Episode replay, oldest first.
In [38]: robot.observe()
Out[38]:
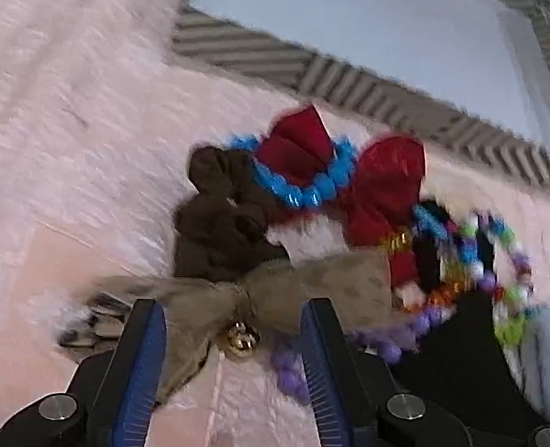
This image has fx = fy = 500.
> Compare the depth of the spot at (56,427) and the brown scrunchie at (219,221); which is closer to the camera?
The spot at (56,427) is in front.
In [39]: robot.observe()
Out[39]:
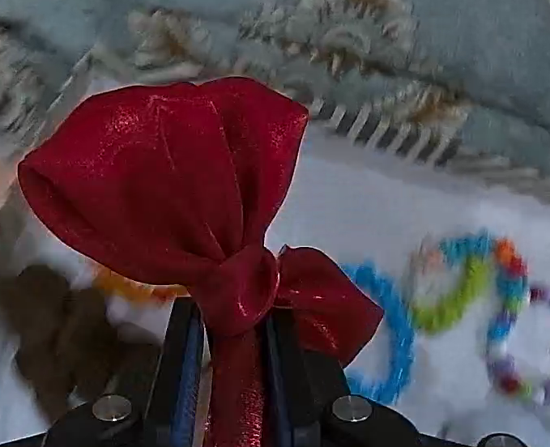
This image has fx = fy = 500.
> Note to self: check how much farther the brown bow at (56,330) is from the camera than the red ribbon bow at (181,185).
Approximately 5.9 cm.
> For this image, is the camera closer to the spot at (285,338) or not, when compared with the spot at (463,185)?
yes
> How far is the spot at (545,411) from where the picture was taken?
21.9 cm from the camera.
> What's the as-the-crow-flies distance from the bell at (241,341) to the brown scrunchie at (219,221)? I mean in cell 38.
I get 5.0 cm.
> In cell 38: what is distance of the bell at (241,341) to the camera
The depth is 19.9 cm.
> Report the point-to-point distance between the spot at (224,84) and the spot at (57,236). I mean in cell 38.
Roughly 13.3 cm in a straight line.
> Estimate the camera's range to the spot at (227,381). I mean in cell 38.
19.8 cm from the camera.
